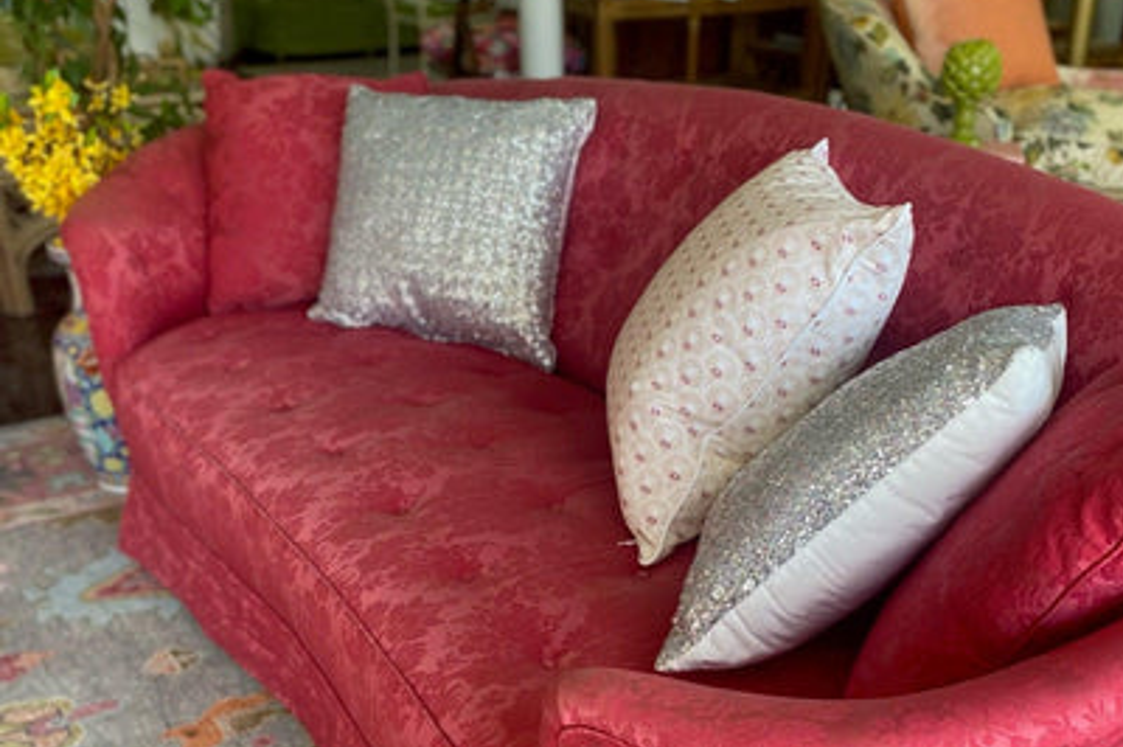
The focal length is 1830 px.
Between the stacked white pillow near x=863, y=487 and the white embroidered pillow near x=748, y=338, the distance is 38 cm.
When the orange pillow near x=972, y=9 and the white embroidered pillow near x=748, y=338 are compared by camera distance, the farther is the orange pillow.
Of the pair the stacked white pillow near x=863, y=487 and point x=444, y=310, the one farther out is point x=444, y=310.
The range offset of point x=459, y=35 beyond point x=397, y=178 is 237 cm.
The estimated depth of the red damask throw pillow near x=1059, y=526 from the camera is 176 cm.
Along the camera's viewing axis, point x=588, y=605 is 225 cm out.
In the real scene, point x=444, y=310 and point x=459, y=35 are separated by 263 cm, point to point.
